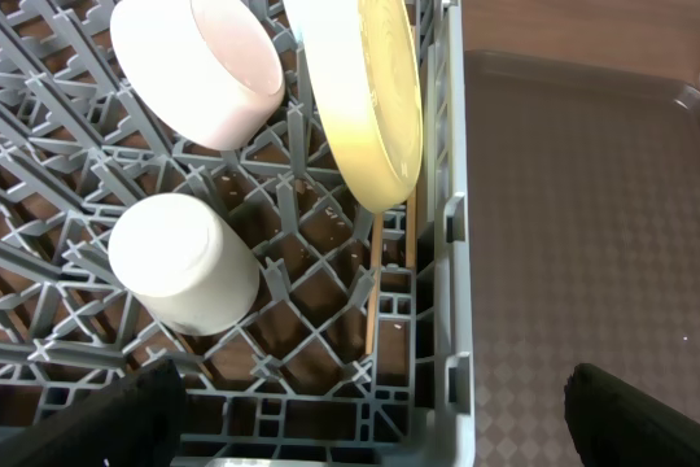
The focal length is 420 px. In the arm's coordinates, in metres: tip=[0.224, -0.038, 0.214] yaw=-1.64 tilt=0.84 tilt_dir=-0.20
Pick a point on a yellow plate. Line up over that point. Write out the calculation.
Yellow plate: pixel (359, 33)
Going straight down, the gripper lands at: (327, 394)
Gap right in the picture ≈ 0.000 m
Gap up in the picture ≈ 0.162 m
Picture right, in the arm's axes = (cos(yaw), sin(yaw)) = (cos(-1.64), sin(-1.64)) = (-0.069, -0.998)
Picture up, in the arm's axes = (-sin(yaw), cos(yaw)) = (0.998, -0.069)
Move = gap right × picture right + gap up × picture up = 0.000 × (-0.069, -0.998) + 0.162 × (0.998, -0.069) = (0.162, -0.011) m
New position = tip + move = (0.224, -0.038) + (0.162, -0.011) = (0.386, -0.049) m
Distance to move = √(0.162² + (-0.011)²) = 0.162 m
Lined up before moving (within 0.02 m)? 0.162 ≥ 0.02, so no
